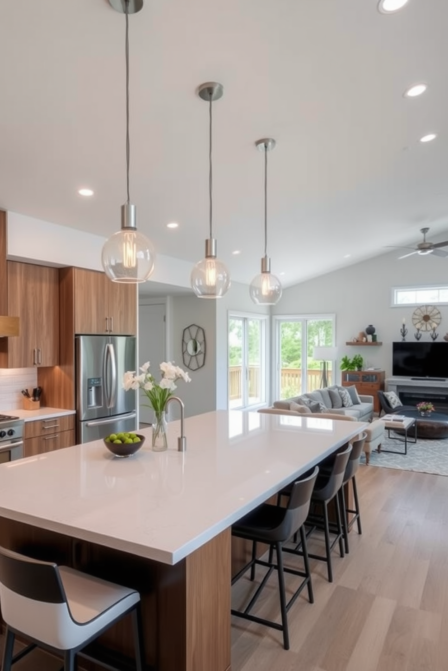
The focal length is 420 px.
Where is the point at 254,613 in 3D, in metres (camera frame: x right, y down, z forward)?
(0.17, 1.58, 2.42)

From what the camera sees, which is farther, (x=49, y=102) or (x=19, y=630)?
(x=49, y=102)

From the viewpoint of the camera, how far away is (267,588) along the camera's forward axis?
2676 mm

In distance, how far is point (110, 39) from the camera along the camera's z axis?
2.13m

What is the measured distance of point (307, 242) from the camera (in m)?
6.76

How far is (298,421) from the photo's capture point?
3553mm

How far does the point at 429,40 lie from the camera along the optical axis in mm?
2537

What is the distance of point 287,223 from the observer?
564cm

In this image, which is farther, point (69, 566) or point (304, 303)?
point (304, 303)

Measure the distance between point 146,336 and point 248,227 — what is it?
140 inches

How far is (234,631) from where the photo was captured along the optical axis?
226 cm

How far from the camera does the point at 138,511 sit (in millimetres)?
1603

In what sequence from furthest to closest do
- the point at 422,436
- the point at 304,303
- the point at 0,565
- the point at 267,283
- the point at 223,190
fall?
1. the point at 304,303
2. the point at 422,436
3. the point at 223,190
4. the point at 267,283
5. the point at 0,565

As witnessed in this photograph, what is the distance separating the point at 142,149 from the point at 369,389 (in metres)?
6.88

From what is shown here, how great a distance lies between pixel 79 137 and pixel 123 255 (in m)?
1.50

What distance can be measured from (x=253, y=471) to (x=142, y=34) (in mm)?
2261

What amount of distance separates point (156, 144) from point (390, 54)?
1.68m

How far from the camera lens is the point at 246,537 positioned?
223 centimetres

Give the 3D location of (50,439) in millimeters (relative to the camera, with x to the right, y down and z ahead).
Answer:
(-1691, 1018, 4133)

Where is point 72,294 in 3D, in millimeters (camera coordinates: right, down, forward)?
(-1582, -430, 4418)

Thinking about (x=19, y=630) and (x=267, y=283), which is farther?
(x=267, y=283)

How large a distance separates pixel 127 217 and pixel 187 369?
5.95 meters

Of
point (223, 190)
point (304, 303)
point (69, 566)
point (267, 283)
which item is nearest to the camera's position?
point (69, 566)
